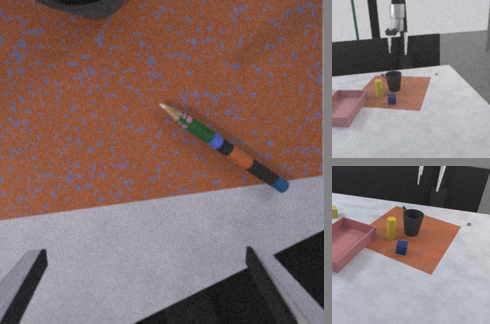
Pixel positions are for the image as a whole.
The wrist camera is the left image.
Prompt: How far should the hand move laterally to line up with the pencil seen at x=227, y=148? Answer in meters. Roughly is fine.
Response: right 0.06 m

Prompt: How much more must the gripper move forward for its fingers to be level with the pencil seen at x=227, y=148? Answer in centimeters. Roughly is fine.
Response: 13 cm

